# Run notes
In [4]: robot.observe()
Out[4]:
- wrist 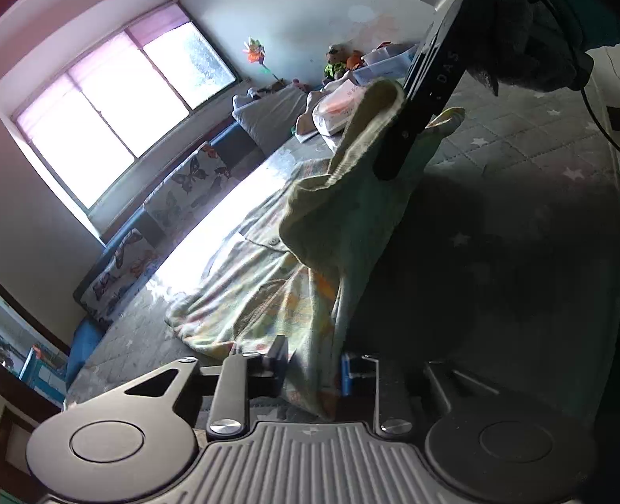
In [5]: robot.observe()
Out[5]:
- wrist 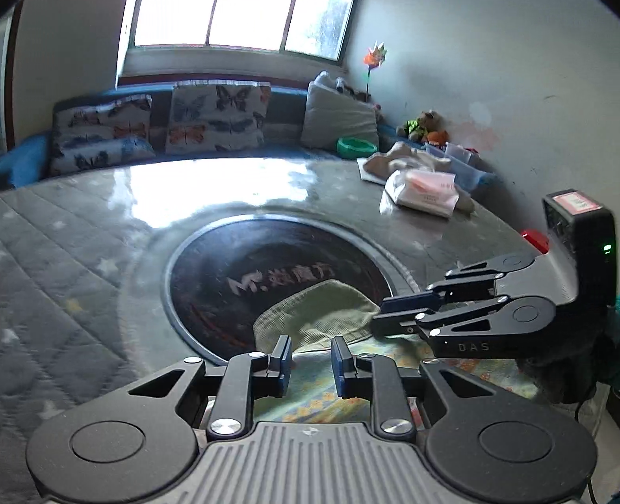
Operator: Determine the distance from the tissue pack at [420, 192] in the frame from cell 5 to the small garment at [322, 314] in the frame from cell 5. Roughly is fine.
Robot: 36 cm
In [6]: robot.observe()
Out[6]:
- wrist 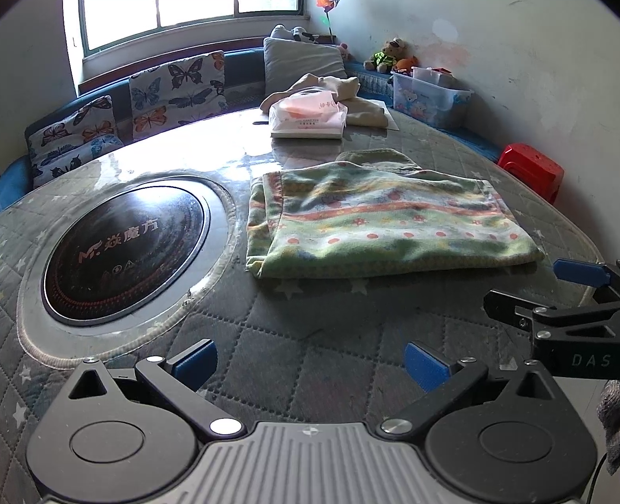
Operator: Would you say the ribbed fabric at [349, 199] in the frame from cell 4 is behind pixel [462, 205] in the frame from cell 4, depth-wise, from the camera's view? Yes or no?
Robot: No
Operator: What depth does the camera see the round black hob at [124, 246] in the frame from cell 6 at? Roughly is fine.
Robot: 29 cm
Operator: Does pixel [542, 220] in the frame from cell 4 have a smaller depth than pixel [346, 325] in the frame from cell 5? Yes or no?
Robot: Yes
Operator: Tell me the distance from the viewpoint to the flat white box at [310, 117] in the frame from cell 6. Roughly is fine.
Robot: 45 cm
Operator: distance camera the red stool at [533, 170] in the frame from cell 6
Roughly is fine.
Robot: 99 cm
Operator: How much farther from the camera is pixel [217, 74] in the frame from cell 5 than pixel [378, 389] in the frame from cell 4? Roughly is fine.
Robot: 173 cm
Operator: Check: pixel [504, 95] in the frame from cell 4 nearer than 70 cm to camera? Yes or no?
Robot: Yes
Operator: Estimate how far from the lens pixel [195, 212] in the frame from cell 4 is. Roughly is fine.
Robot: 177 cm
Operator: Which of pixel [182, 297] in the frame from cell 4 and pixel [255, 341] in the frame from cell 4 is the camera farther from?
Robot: Pixel [182, 297] in the frame from cell 4
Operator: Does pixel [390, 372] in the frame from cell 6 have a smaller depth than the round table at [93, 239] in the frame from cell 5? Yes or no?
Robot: Yes
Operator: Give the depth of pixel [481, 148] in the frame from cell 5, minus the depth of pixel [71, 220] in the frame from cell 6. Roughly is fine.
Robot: 131 cm
